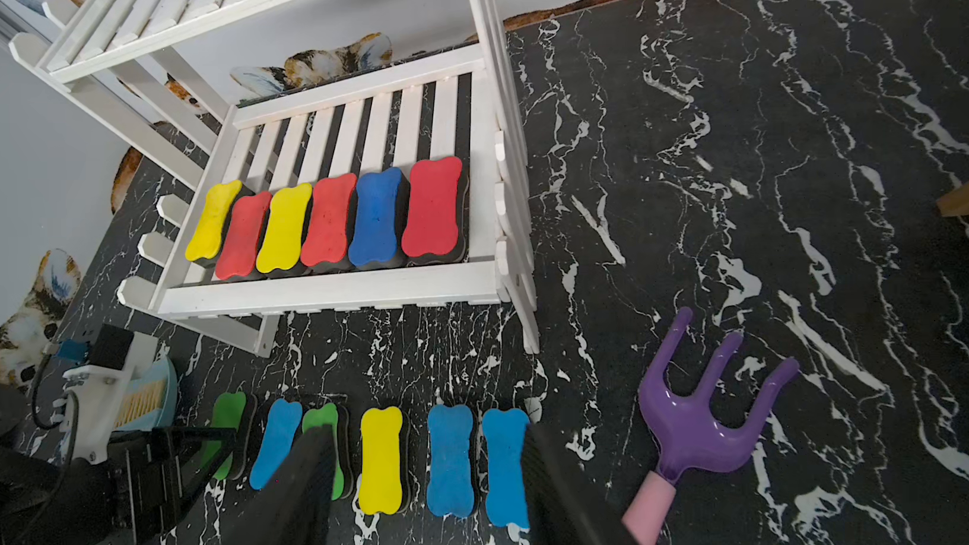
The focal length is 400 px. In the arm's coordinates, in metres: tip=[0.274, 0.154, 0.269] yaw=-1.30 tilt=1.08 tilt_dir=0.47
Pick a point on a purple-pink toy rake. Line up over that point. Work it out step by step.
Purple-pink toy rake: at (697, 441)
Going straight down, the gripper lands at: (553, 482)
Offset right in the image ≈ 0.100 m
Offset up in the image ≈ 0.020 m
Image right, in the arm's axes = (cos(yaw), sin(yaw)) = (cos(-1.30), sin(-1.30)) = (0.267, -0.964)
Image up, in the arm's axes = (-sin(yaw), cos(yaw)) = (0.964, 0.267)
Move = offset right * image right + offset up * image up = 0.100 * (0.267, -0.964) + 0.020 * (0.964, 0.267) = (0.046, -0.091) m
Target = tip + move = (0.274, 0.154) + (0.046, -0.091) = (0.320, 0.063) m
Distance to move = sqrt(0.046^2 + (-0.091)^2) = 0.102 m
Lined up before moving (within 0.02 m)? 0.102 >= 0.02, so no
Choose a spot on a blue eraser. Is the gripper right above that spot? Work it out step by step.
Blue eraser: at (503, 424)
Going straight down, the gripper lands at: (553, 482)
Offset right in the image ≈ -0.030 m
Offset up in the image ≈ 0.035 m
Image right, in the arm's axes = (cos(yaw), sin(yaw)) = (cos(-1.30), sin(-1.30)) = (0.267, -0.964)
Image up, in the arm's axes = (-sin(yaw), cos(yaw)) = (0.964, 0.267)
Move = offset right * image right + offset up * image up = -0.030 * (0.267, -0.964) + 0.035 * (0.964, 0.267) = (0.026, 0.038) m
Target = tip + move = (0.274, 0.154) + (0.026, 0.038) = (0.300, 0.192) m
Distance to move = sqrt(0.026^2 + 0.038^2) = 0.046 m
Lined up (within 0.02 m)? 0.046 >= 0.02, so no
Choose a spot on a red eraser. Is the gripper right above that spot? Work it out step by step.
Red eraser: at (250, 209)
Going straight down, the gripper lands at: (553, 482)
Offset right in the image ≈ -0.195 m
Offset up in the image ≈ 0.173 m
Image right, in the arm's axes = (cos(yaw), sin(yaw)) = (cos(-1.30), sin(-1.30)) = (0.267, -0.964)
Image up, in the arm's axes = (-sin(yaw), cos(yaw)) = (0.964, 0.267)
Move = offset right * image right + offset up * image up = -0.195 * (0.267, -0.964) + 0.173 * (0.964, 0.267) = (0.115, 0.234) m
Target = tip + move = (0.274, 0.154) + (0.115, 0.234) = (0.389, 0.388) m
Distance to move = sqrt(0.115^2 + 0.234^2) = 0.261 m
Lined up (within 0.02 m)? 0.261 >= 0.02, so no
